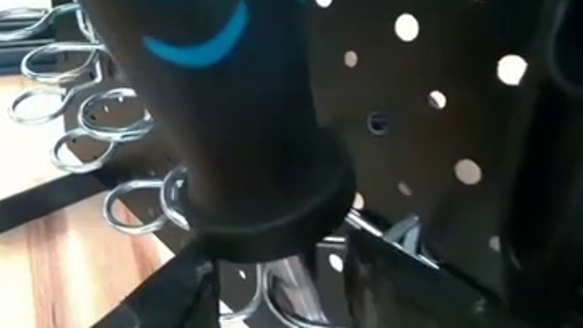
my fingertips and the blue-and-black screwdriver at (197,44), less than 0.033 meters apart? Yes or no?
No
